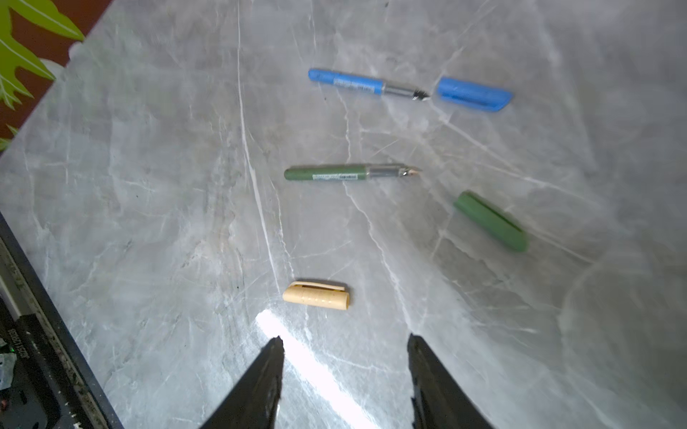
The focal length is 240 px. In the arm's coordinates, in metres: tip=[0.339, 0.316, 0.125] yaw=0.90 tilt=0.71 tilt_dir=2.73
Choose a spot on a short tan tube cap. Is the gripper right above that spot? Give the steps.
Short tan tube cap: at (304, 292)
Spot straight below the gripper: (372, 309)
Gap right in the image ≈ -0.058 m
Gap up in the image ≈ 0.012 m
Image right, in the arm's axes = (cos(yaw), sin(yaw)) = (cos(0.90), sin(0.90)) = (0.622, 0.783)
Image up, in the arm's axes = (-sin(yaw), cos(yaw)) = (-0.783, 0.622)
Move = gap right * image right + gap up * image up = -0.058 * (0.622, 0.783) + 0.012 * (-0.783, 0.622) = (-0.045, -0.038) m
Target = tip + move = (0.339, 0.316) + (-0.045, -0.038) = (0.294, 0.278) m
Distance to move = sqrt((-0.045)^2 + (-0.038)^2) = 0.059 m
Lined up (within 0.02 m)? 0.059 >= 0.02, so no
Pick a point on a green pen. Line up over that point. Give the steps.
Green pen: at (351, 172)
Spot straight below the gripper: (372, 309)
Gap right in the image ≈ -0.015 m
Gap up in the image ≈ 0.111 m
Image right, in the arm's axes = (cos(yaw), sin(yaw)) = (cos(0.90), sin(0.90)) = (0.622, 0.783)
Image up, in the arm's axes = (-sin(yaw), cos(yaw)) = (-0.783, 0.622)
Move = gap right * image right + gap up * image up = -0.015 * (0.622, 0.783) + 0.111 * (-0.783, 0.622) = (-0.096, 0.057) m
Target = tip + move = (0.339, 0.316) + (-0.096, 0.057) = (0.243, 0.373) m
Distance to move = sqrt((-0.096)^2 + 0.057^2) = 0.112 m
Lined up before moving (within 0.02 m)? 0.112 >= 0.02, so no
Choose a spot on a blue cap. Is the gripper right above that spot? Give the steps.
Blue cap: at (487, 99)
Spot straight below the gripper: (372, 309)
Gap right in the image ≈ 0.100 m
Gap up in the image ≈ 0.161 m
Image right, in the arm's axes = (cos(yaw), sin(yaw)) = (cos(0.90), sin(0.90)) = (0.622, 0.783)
Image up, in the arm's axes = (-sin(yaw), cos(yaw)) = (-0.783, 0.622)
Move = gap right * image right + gap up * image up = 0.100 * (0.622, 0.783) + 0.161 * (-0.783, 0.622) = (-0.064, 0.178) m
Target = tip + move = (0.339, 0.316) + (-0.064, 0.178) = (0.275, 0.494) m
Distance to move = sqrt((-0.064)^2 + 0.178^2) = 0.189 m
Lined up (within 0.02 m)? 0.189 >= 0.02, so no
